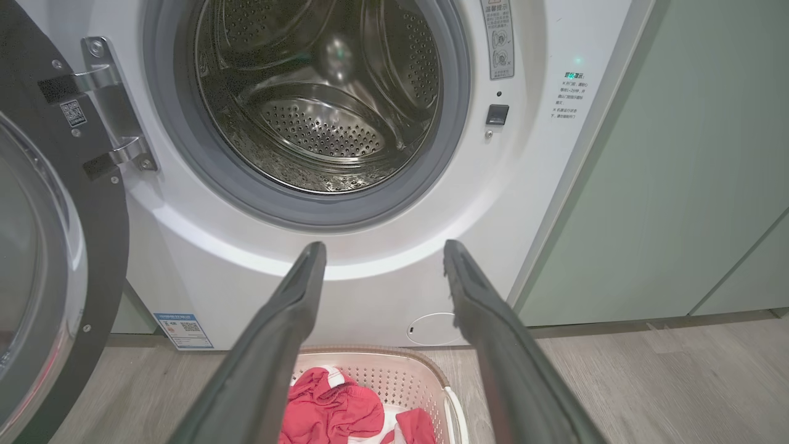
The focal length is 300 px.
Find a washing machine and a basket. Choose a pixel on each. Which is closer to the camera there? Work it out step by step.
Washing machine: pixel (371, 127), depth ~ 39.6 cm
Basket: pixel (396, 372), depth ~ 48.8 cm
Depths: 39.6 < 48.8
Closer: washing machine
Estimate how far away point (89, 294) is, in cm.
28.2
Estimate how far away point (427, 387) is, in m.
0.461
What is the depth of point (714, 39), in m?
0.283
